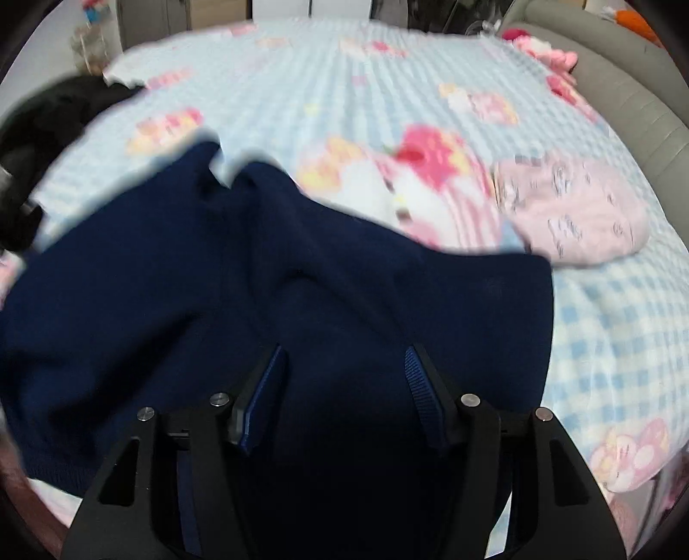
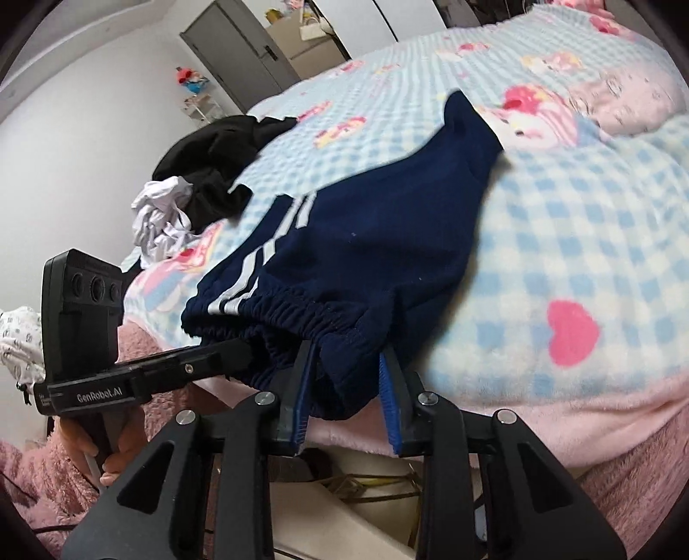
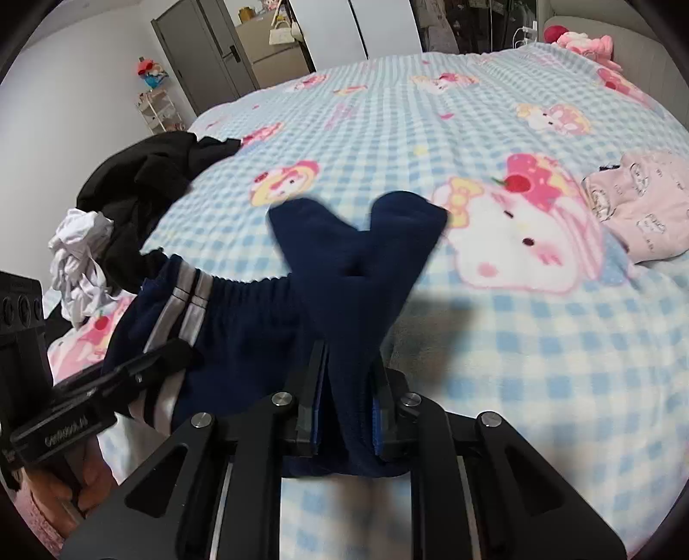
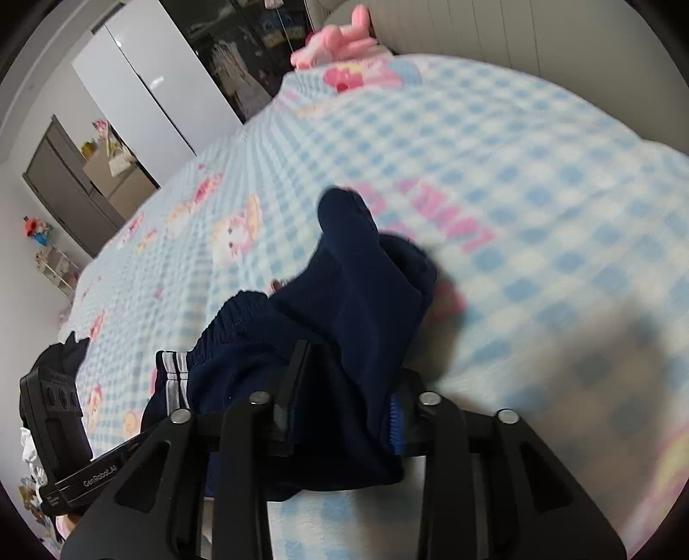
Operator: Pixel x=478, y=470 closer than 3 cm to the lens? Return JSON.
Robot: {"estimate": false}
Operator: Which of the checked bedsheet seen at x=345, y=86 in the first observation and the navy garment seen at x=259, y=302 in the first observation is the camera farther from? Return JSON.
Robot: {"estimate": "checked bedsheet"}
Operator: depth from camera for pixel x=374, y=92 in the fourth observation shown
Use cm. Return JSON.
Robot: {"estimate_cm": 29.5}
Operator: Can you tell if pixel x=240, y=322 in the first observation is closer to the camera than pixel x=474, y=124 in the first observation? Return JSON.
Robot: {"estimate": true}
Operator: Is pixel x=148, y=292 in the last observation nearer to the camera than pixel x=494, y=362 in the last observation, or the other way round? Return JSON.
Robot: {"estimate": "pixel x=494, y=362 in the last observation"}
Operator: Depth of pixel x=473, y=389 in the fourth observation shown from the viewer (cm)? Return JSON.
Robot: {"estimate_cm": 8.5}
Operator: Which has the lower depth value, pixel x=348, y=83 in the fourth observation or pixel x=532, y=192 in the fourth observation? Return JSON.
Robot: {"estimate": "pixel x=532, y=192 in the fourth observation"}
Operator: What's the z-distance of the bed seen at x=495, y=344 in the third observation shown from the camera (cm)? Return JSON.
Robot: {"estimate_cm": 13.7}
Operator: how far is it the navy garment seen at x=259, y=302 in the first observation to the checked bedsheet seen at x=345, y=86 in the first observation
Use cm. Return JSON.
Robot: {"estimate_cm": 44.7}
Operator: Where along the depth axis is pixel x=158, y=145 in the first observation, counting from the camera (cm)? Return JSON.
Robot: {"estimate_cm": 31.3}
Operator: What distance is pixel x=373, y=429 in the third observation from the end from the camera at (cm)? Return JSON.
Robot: {"estimate_cm": 15.2}
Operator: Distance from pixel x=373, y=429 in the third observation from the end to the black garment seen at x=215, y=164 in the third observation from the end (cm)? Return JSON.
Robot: {"estimate_cm": 70.2}
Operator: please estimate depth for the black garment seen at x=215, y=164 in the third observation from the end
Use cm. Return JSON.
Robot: {"estimate_cm": 59.8}
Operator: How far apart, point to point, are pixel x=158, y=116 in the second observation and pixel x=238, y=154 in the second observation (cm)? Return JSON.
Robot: {"estimate_cm": 234.5}
